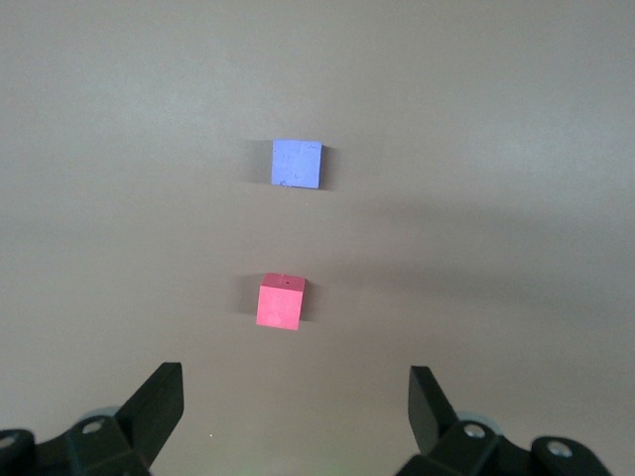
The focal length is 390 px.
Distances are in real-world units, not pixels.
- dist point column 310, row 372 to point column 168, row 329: 23.9 cm.
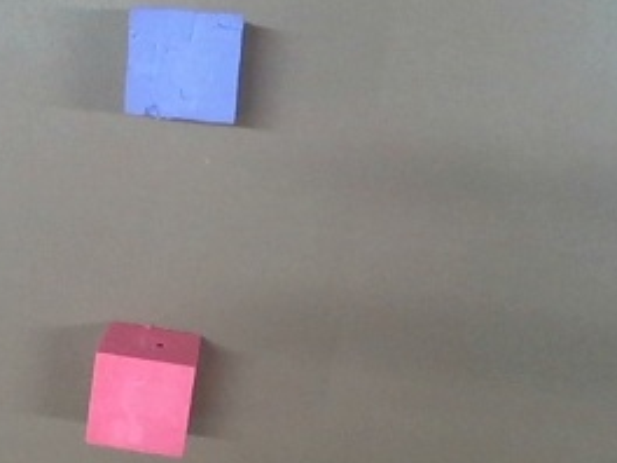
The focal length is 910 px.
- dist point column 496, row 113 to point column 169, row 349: 25.0 cm.
